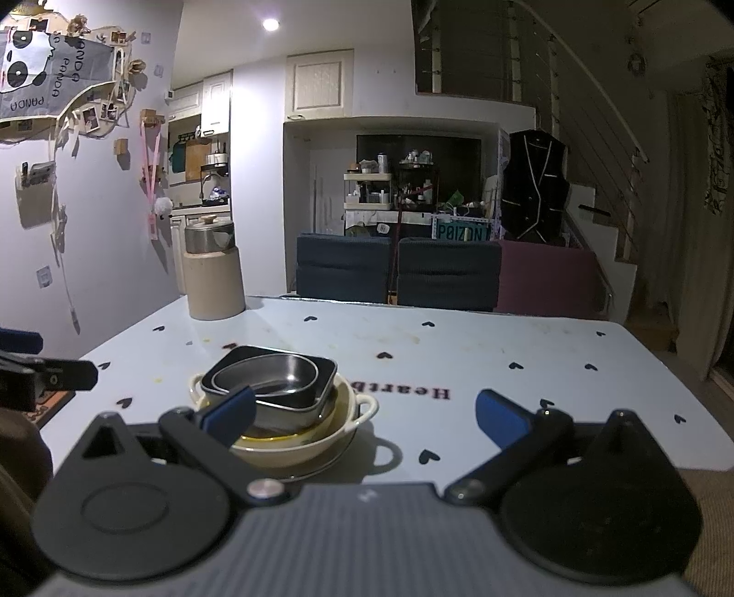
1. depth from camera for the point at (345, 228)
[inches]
90.5 inches or so.
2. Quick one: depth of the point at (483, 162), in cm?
218.6 centimetres.
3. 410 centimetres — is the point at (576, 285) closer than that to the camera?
Yes
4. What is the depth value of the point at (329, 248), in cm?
It's about 115.4 centimetres away.
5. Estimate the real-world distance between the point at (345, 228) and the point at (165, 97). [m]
About 1.467 metres apart.
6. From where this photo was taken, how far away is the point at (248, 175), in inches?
Close to 85.2 inches.
